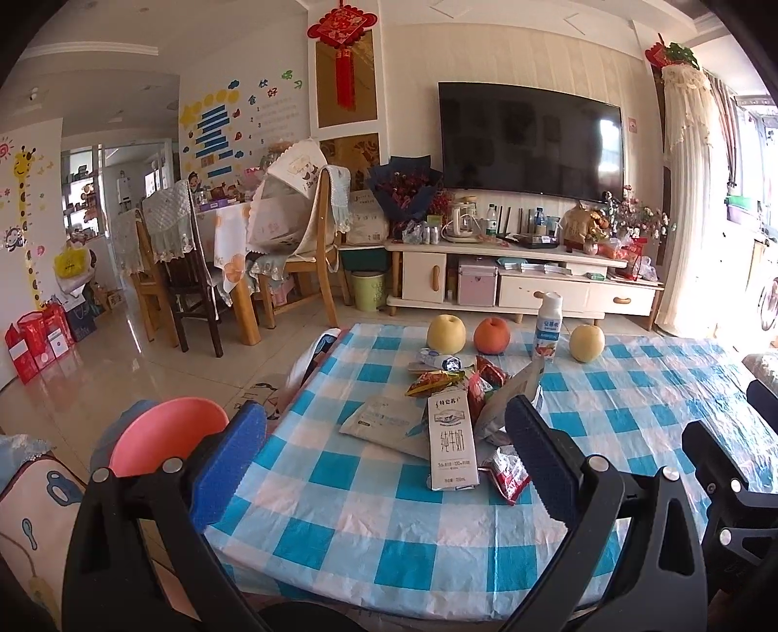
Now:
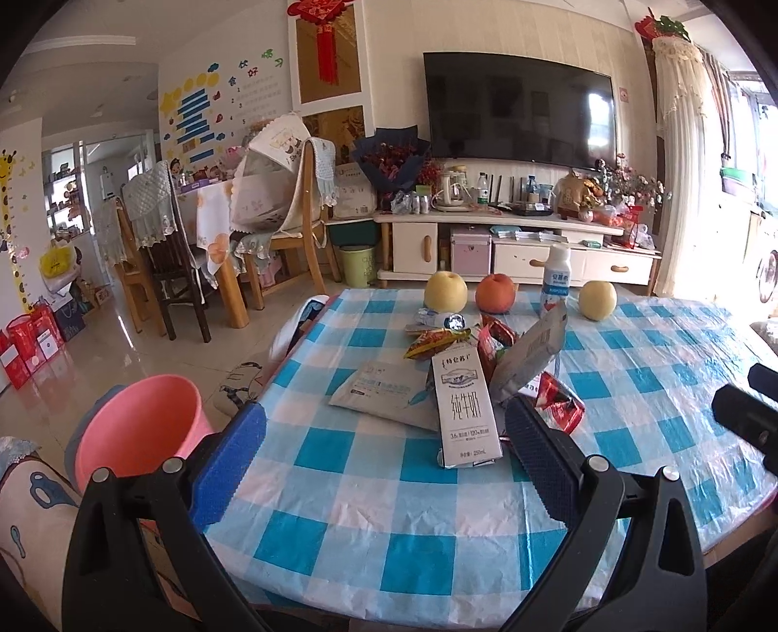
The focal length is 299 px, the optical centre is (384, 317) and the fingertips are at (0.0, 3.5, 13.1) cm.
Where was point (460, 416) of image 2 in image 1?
[447, 450]
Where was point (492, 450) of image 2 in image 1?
[471, 478]
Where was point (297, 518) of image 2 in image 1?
[310, 524]
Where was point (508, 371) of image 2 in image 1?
[491, 413]
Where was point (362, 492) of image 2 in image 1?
[364, 505]
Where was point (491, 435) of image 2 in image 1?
[471, 466]
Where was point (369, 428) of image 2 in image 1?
[372, 454]
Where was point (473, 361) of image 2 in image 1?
[462, 403]
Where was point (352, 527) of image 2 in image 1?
[355, 533]
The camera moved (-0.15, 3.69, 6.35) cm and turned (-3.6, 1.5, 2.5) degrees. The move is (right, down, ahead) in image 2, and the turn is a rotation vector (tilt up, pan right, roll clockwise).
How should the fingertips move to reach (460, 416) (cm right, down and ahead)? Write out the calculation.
Same point in image 1: (447, 450)
Lens distortion: too large to triangulate
Depth ~ 27.1 cm
Right of the camera ~ 7.3 cm
Down from the camera ~ 9.6 cm
From the fingertips = (right, down, depth) - fingertips = (7.3, 9.6, 27.1) - (0.0, 3.5, 13.1) = (7.3, 6.1, 14.0) cm
Between the fingers? no
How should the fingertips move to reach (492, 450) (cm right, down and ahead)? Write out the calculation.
Same point in image 1: (471, 478)
Lens distortion: too large to triangulate
Depth ~ 24.2 cm
Right of the camera ~ 9.9 cm
Down from the camera ~ 12.2 cm
From the fingertips = (right, down, depth) - fingertips = (9.9, 12.2, 24.2) - (0.0, 3.5, 13.1) = (9.9, 8.7, 11.1) cm
Between the fingers? no
